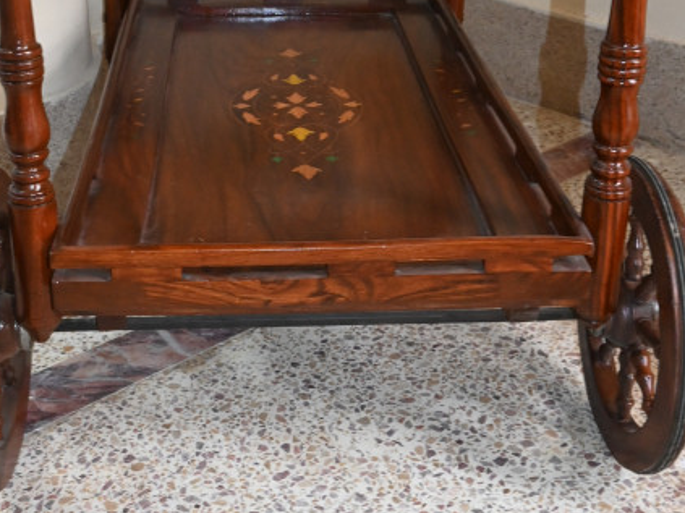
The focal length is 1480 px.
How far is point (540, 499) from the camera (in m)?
1.17
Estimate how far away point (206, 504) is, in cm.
116.7
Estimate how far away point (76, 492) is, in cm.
118.0
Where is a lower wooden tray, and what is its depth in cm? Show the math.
Position in the image: (310, 162)
Edges: (91, 143), (562, 196)
Size in pixels = √((562 - 91)² + (196 - 143)²) = 474 px
Physical size ≈ 39.8 cm
Depth = focal length × physical size / size in pixels = 1480 × 39.8 / 474 = 124.3 cm
